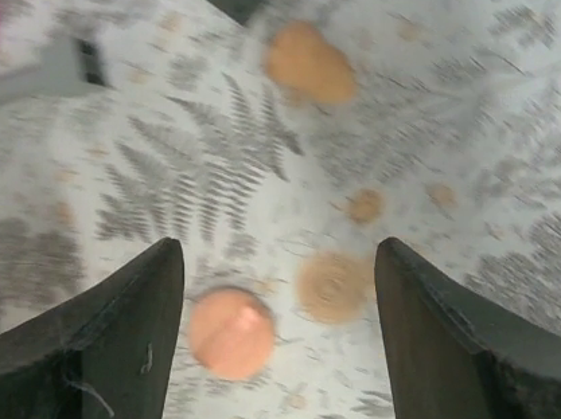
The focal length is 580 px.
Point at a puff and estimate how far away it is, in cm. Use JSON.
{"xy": [230, 332], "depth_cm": 36.6}
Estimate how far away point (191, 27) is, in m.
0.38
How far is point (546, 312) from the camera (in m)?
0.33
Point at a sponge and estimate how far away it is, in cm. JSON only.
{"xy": [310, 63], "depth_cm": 32.5}
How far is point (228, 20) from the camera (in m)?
0.37
